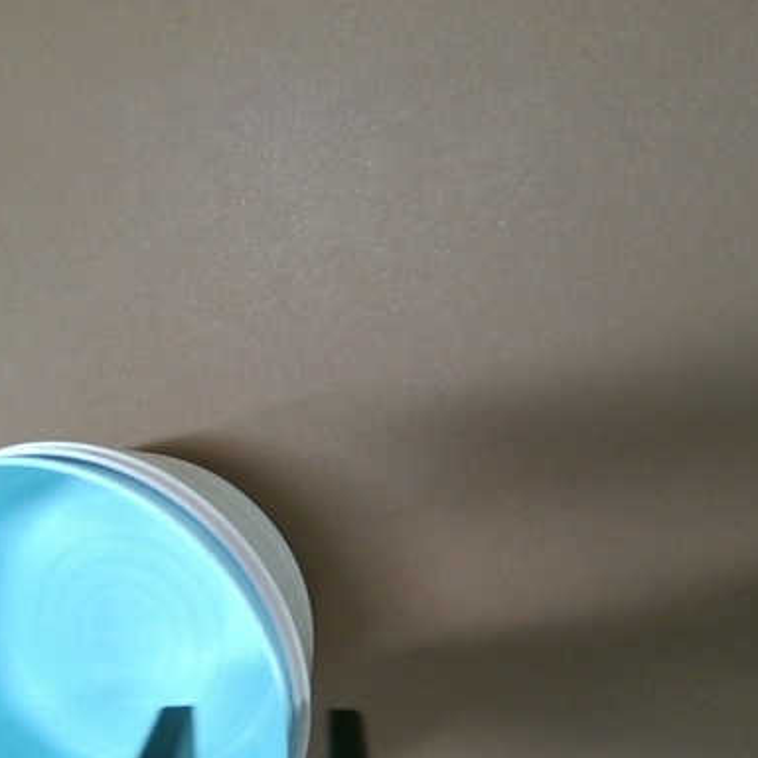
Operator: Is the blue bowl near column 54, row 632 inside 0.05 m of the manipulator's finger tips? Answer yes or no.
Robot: No.
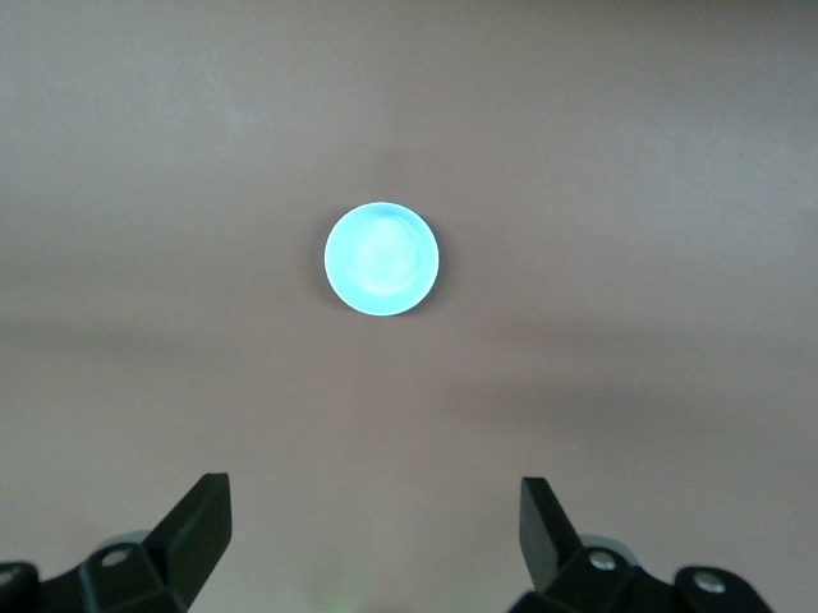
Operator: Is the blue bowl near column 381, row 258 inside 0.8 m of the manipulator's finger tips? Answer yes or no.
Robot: Yes.
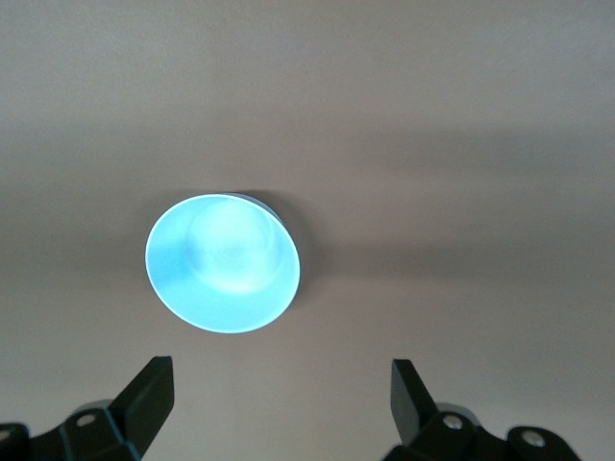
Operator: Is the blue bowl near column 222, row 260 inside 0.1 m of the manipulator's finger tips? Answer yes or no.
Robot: No.
